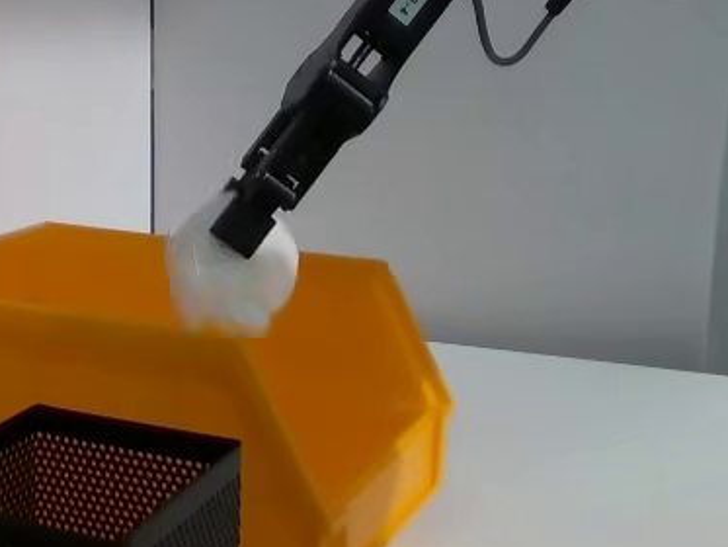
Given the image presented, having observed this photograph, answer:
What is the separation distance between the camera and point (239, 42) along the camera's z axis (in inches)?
33.17

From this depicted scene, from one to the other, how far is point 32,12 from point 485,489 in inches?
14.96

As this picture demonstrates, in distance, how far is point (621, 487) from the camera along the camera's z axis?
0.595 metres

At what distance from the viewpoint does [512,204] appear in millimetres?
826

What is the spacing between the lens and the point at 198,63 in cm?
85.3

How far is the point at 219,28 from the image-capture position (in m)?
0.844

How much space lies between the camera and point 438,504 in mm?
566

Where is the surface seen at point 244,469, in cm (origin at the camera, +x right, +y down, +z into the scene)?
(-4.1, 6.8, 41.1)

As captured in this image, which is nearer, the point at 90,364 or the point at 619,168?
the point at 90,364

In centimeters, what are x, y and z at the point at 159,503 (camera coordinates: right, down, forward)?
(-6.1, 6.9, 35.3)

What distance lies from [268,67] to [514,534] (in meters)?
0.423

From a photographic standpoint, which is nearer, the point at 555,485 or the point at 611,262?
the point at 555,485

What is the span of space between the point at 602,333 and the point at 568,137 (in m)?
0.136

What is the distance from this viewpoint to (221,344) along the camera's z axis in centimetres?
39.8

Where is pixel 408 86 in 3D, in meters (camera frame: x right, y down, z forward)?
(0.031, -0.129, 0.824)

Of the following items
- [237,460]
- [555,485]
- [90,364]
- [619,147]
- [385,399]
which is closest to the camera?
[237,460]

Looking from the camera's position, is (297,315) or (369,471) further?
(297,315)

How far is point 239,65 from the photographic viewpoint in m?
0.846

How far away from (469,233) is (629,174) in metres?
0.113

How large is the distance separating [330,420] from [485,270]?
33.0cm

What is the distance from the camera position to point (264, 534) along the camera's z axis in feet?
1.357

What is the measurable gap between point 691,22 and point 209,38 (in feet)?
1.072

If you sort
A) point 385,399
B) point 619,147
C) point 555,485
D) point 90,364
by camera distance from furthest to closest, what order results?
point 619,147, point 555,485, point 385,399, point 90,364
